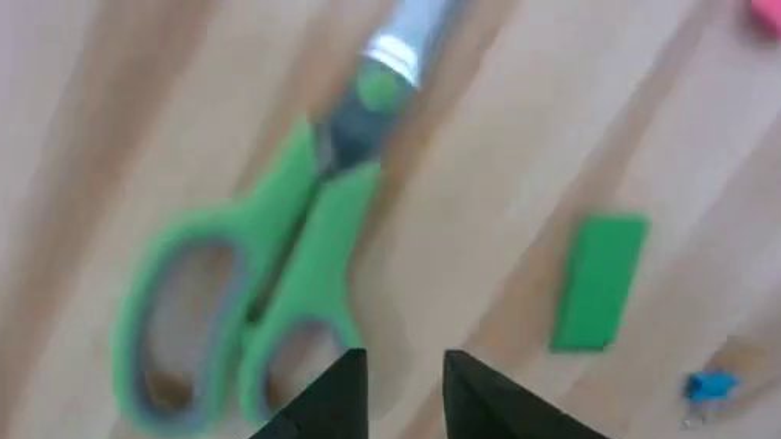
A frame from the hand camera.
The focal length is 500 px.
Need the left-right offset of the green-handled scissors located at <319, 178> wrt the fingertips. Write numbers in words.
twenty-one millimetres to the left
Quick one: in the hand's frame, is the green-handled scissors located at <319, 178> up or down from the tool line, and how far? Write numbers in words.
thirty-six millimetres up
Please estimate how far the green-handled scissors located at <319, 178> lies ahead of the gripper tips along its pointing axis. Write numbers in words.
forty millimetres
